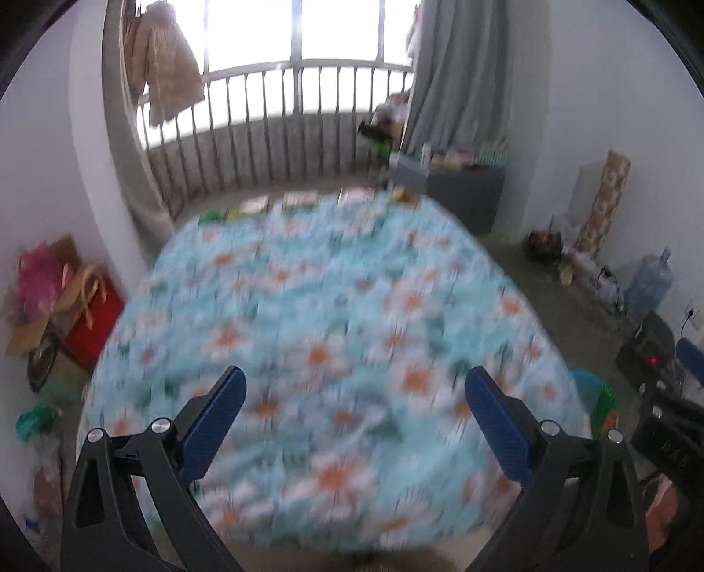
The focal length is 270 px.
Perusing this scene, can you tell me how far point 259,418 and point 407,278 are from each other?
249mm

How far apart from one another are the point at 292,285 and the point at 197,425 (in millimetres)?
286

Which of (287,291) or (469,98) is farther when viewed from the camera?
(469,98)

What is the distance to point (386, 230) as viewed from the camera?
0.446 metres

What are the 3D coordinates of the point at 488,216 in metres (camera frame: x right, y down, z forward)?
(0.785, -0.458, 1.366)

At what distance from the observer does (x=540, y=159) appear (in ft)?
3.498

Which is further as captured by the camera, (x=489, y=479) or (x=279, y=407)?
(x=279, y=407)

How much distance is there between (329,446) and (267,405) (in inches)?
2.64

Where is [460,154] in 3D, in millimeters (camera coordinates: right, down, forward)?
(580, -754, 1220)

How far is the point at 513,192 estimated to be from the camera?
1.286m

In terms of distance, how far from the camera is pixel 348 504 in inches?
5.93

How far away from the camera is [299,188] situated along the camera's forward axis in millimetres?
2009

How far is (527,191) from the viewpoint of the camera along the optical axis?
3.935 ft

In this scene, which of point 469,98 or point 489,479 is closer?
point 489,479

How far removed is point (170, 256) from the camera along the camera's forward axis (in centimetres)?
40.9

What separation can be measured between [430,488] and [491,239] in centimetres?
157.0

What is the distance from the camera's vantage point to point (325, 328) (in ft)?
0.951

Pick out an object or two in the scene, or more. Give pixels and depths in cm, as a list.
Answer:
- railing (282,132): 190.7 cm
- blue flowered cover (317,335): 28.1 cm
